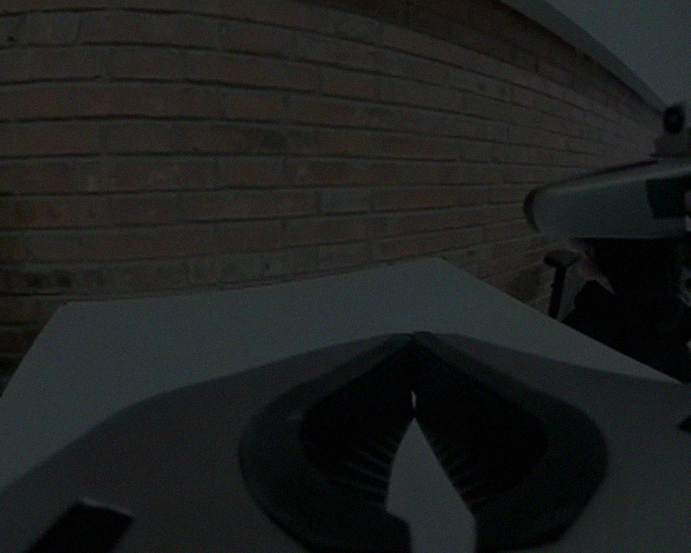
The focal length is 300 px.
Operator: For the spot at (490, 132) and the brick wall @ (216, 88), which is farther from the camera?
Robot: Probably the spot at (490, 132).
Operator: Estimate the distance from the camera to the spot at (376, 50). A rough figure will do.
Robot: I'd estimate 19 inches.
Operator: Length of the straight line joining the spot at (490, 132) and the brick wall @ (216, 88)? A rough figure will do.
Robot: It comes to 26 inches.
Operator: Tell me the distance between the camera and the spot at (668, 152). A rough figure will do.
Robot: Close to 4 inches.
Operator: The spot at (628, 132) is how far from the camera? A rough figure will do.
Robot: It's roughly 40 inches from the lens.
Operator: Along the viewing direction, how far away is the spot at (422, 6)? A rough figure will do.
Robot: Approximately 19 inches.
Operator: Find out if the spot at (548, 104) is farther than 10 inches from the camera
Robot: Yes
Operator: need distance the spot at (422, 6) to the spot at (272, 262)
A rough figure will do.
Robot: About 25 inches apart.
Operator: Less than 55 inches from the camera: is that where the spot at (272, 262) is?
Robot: Yes
